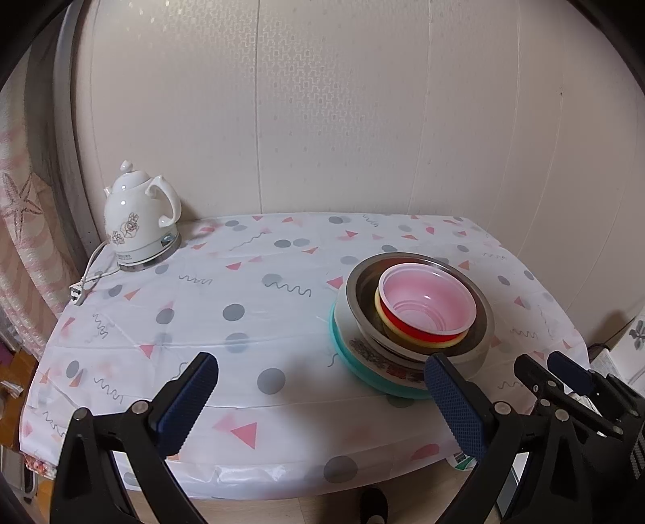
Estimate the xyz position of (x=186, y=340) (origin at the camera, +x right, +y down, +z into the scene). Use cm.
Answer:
(-16.3, 7.6, 27.0)

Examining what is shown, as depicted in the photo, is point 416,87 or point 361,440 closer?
point 361,440

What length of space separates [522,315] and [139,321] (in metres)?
0.610

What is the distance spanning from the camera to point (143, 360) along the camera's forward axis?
23.7cm

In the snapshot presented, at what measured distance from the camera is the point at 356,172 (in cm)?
54.6

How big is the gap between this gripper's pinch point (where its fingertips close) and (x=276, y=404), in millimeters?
132

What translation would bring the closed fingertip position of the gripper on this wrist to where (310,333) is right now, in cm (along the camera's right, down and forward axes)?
(-1.0, 3.1, 16.3)

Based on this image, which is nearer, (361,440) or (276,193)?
(361,440)

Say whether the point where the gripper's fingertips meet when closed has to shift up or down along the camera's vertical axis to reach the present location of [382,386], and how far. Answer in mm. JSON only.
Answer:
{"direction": "down", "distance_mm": 70}

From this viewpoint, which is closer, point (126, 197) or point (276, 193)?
point (126, 197)

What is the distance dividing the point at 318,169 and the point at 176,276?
374 millimetres

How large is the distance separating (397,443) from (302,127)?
0.557m

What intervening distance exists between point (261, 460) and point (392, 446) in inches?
4.69

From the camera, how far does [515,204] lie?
0.689 m

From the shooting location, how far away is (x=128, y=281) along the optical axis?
345mm

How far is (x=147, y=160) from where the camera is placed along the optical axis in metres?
0.406

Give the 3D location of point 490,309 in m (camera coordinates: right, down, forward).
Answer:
(0.204, 0.036, 0.244)

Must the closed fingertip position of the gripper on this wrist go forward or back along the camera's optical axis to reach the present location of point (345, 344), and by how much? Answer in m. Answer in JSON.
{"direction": "forward", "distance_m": 0.112}

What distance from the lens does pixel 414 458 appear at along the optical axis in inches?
6.89

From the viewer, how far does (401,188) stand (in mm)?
591

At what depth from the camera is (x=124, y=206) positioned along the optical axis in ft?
1.038

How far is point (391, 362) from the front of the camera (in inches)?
8.98

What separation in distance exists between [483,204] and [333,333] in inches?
28.35

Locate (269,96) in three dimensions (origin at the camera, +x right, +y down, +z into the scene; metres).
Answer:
(-0.100, -0.371, 0.399)

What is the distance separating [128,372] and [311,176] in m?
0.511

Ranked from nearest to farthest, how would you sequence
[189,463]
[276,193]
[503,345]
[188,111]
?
1. [189,463]
2. [503,345]
3. [188,111]
4. [276,193]

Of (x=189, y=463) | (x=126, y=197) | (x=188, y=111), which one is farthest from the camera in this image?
(x=188, y=111)
